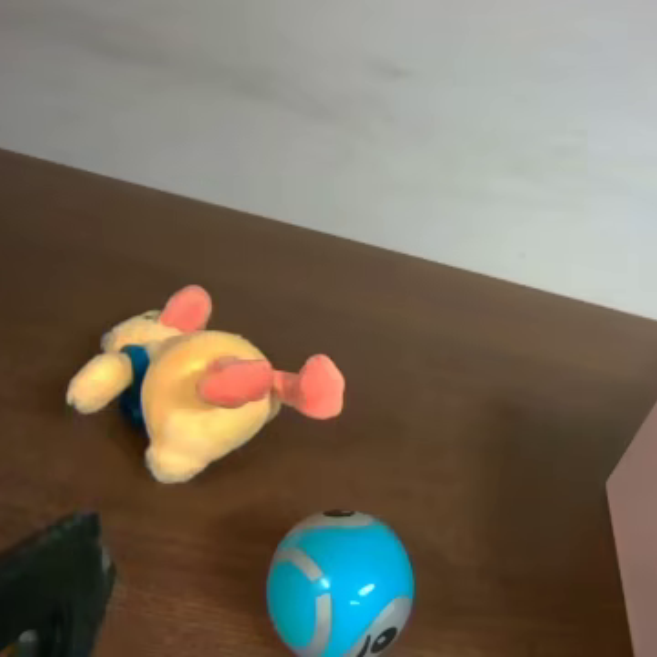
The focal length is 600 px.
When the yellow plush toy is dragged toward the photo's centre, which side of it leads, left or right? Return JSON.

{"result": "right"}

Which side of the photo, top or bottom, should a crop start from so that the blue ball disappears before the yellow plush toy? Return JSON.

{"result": "bottom"}

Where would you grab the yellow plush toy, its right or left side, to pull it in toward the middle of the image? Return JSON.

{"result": "right"}

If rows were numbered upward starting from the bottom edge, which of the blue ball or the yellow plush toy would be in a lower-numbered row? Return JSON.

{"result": "the blue ball"}

